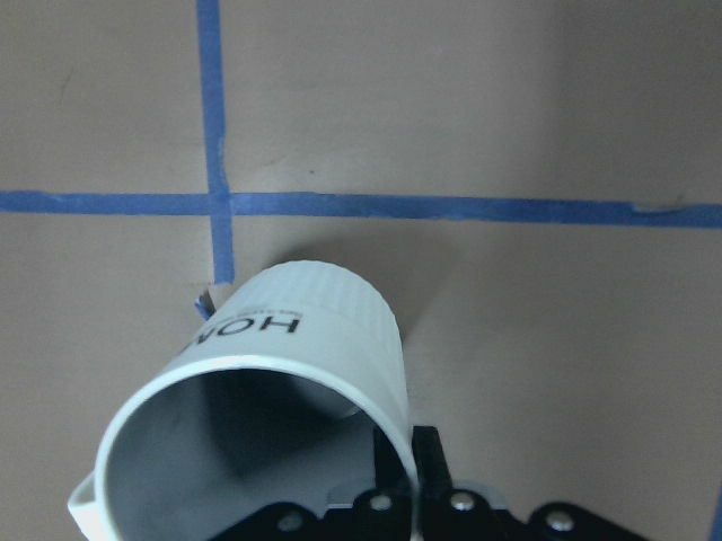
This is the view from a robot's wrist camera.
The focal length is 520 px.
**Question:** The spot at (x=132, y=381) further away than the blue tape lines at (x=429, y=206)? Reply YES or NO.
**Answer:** YES.

